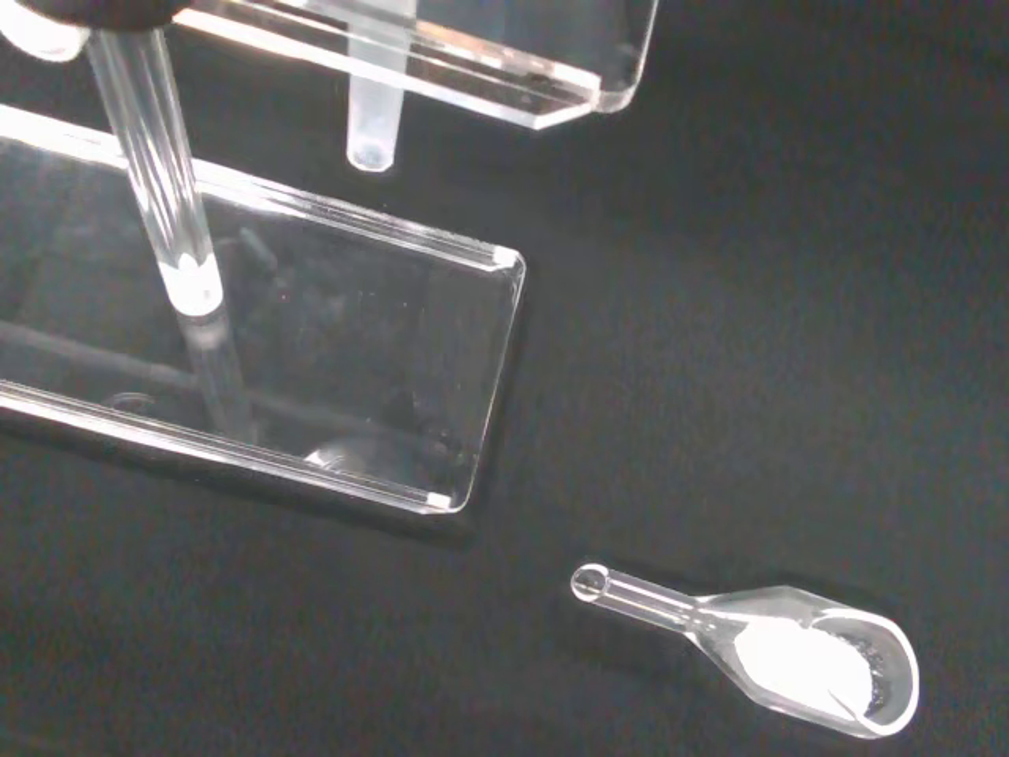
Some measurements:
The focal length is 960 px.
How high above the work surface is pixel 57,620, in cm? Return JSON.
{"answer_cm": 0.0}
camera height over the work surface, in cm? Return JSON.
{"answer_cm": 29.0}
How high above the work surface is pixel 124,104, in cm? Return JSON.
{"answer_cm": 10.1}
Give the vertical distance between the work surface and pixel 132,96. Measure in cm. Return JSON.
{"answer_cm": 10.4}
